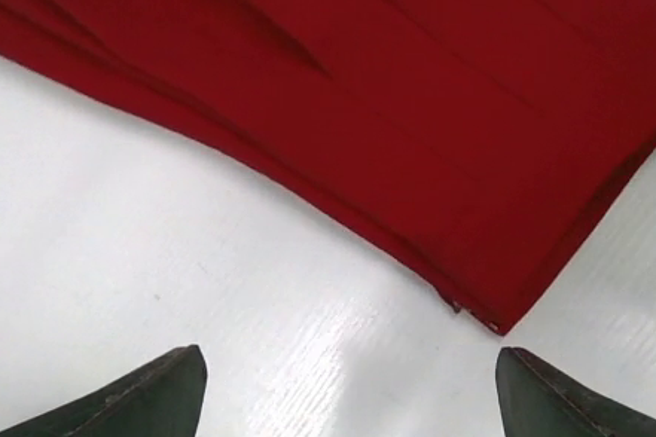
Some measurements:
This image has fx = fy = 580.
The red cloth located at (429, 81): how far in front of the fingers, along the direction the hand points?
a. 16.8 centimetres b. 6.0 centimetres c. 10.1 centimetres d. 3.6 centimetres
a
How far is the red cloth located at (429, 81) displaced sideways from the gripper fingers?
a. 3.3 centimetres to the right b. 3.3 centimetres to the left
a
